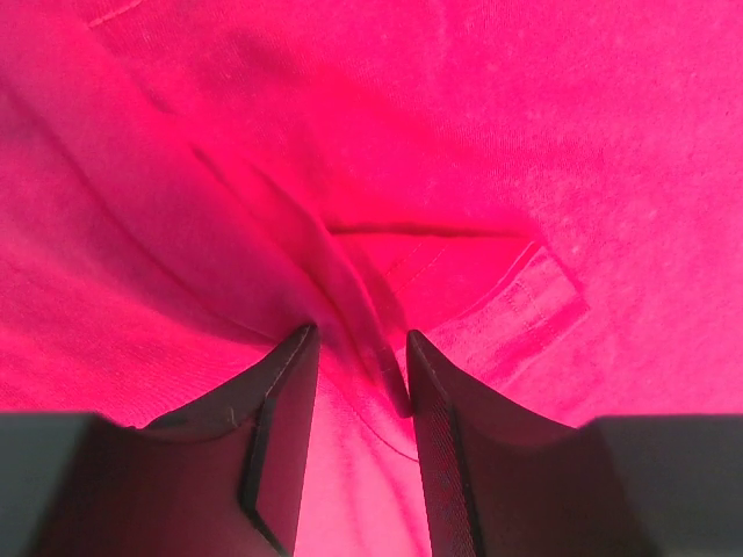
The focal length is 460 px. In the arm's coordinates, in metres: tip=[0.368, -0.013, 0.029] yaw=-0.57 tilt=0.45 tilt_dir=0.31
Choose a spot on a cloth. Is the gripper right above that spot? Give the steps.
Cloth: pixel (504, 179)
Going straight down, the gripper lands at: (357, 335)
Error right in the image ≈ 0.052 m
Error up in the image ≈ 0.045 m
Image right, in the arm's axes = (cos(yaw), sin(yaw)) = (cos(-0.57), sin(-0.57)) = (0.842, -0.540)
Image up, in the arm's axes = (-sin(yaw), cos(yaw)) = (0.540, 0.842)
Move = error right * image right + error up * image up = 0.052 * (0.842, -0.540) + 0.045 * (0.540, 0.842) = (0.068, 0.010) m
New position = tip + move = (0.368, -0.013) + (0.068, 0.010) = (0.436, -0.003) m
Distance to move = sqrt(0.068^2 + 0.010^2) = 0.069 m
Lined up (within 0.02 m)? 0.069 >= 0.02, so no
